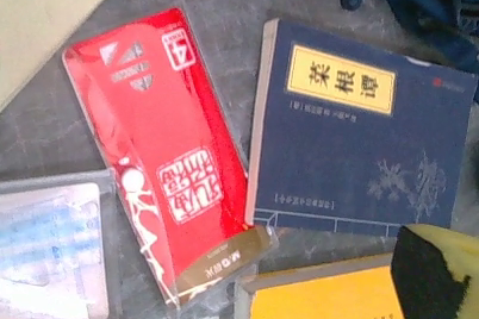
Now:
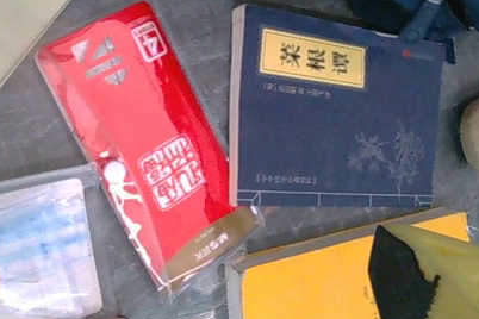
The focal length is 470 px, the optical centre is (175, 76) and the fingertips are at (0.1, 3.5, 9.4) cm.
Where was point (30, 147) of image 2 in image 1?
[49, 147]
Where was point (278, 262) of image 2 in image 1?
[289, 285]
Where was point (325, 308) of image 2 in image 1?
out of view
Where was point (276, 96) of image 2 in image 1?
[301, 115]
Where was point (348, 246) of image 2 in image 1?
[361, 276]
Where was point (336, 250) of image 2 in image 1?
[349, 278]
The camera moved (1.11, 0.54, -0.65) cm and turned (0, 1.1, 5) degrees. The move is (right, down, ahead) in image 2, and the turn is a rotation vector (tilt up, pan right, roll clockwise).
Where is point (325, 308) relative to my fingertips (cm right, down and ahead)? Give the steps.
Match in image 1: out of view, so can't triangulate
Depth by eye ~ 30.4 cm
Right of the camera ~ 9.8 cm
Down from the camera ~ 15.2 cm
Offset = (right, down, depth) - fingertips = (9.8, 15.2, 30.4) - (0.1, 3.5, 9.4) = (9.7, 11.7, 21.0) cm
Between the fingers? no
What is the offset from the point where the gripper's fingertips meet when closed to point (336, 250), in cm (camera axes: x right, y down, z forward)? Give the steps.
Match in image 1: (349, 278)
Lens distortion: small
Without the rotation = (349, 278) rotated by (0, -1.1, -5) degrees = (356, 261)
Parallax in x = 356 - 336 = 20 px
Pixels from centre = 356 - 175 = 181 px
Depth = (focal length * move right - pixels from centre * move ahead) / parallax = (470 * 1.11 - 181 * (-0.65)) / 20 = (521.7 - (-117.65)) / 20 = 639.35 / 20 = 32.0 cm
Right of the camera ~ 11.1 cm
Down from the camera ~ 12.0 cm
Offset = (right, down, depth) - fingertips = (11.1, 12.0, 32.0) - (0.1, 3.5, 9.4) = (11.0, 8.5, 22.6) cm
Between the fingers? no
